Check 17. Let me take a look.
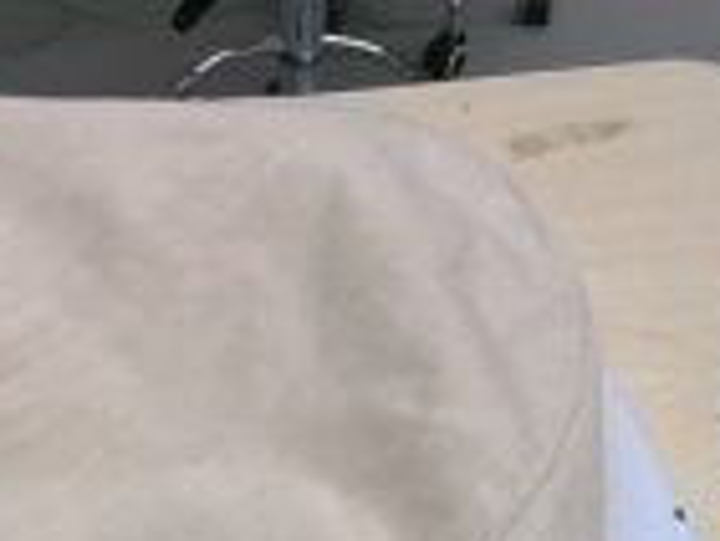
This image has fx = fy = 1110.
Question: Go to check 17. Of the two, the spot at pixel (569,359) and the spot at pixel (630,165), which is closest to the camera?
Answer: the spot at pixel (569,359)

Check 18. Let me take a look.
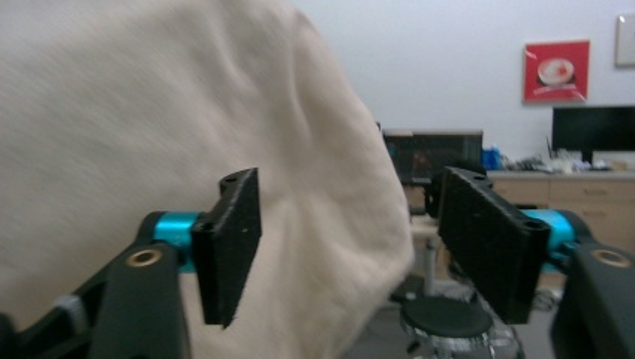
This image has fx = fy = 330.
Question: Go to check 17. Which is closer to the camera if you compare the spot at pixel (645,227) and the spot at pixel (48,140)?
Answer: the spot at pixel (48,140)

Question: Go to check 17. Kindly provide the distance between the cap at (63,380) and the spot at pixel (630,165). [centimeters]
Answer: 22.2 cm

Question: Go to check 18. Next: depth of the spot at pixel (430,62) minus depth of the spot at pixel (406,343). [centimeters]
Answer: 114.8 cm

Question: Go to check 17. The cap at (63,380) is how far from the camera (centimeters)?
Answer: 22.3 cm

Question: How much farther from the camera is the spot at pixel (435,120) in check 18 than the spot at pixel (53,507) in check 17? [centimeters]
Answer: 271.0 cm

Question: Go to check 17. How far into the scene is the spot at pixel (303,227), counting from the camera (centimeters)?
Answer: 25.2 cm

